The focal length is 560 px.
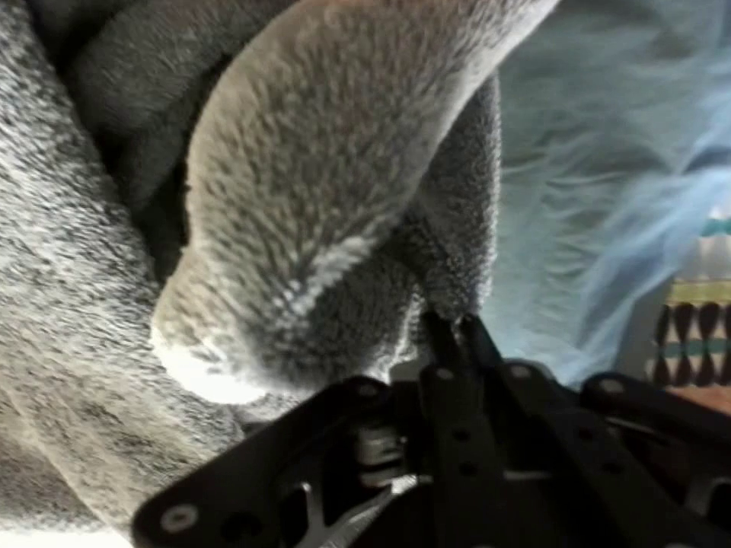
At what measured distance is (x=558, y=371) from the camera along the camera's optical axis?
1.316 feet

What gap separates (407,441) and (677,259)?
0.365m

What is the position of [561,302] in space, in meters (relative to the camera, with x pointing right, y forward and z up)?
(0.132, 0.379, -0.019)

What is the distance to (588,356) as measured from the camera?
0.407 m

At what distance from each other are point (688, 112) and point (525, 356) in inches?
7.25

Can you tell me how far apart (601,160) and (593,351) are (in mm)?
141

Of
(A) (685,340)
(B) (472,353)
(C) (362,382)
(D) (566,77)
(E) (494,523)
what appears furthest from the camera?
(A) (685,340)

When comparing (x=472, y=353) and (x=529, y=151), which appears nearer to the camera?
(x=472, y=353)

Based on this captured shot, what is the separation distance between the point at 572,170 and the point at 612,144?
30 mm

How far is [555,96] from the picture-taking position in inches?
12.47

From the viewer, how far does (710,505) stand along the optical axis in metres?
0.105

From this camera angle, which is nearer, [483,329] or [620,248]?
[483,329]

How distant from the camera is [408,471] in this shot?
0.410 ft

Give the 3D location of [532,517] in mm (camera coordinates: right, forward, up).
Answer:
(25, 85, -37)

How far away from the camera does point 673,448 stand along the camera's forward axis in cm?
10.9

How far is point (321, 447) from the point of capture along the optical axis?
102 millimetres

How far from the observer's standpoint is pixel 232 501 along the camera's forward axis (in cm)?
8.8

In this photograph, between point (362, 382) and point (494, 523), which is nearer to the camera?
point (494, 523)

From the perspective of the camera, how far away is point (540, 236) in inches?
13.82

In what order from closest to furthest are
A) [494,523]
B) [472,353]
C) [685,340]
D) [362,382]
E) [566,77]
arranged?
[494,523], [362,382], [472,353], [566,77], [685,340]

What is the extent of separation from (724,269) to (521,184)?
20.7 centimetres

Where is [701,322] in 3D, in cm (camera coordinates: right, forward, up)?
(25.8, 43.5, -3.7)

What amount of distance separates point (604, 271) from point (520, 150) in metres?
0.121
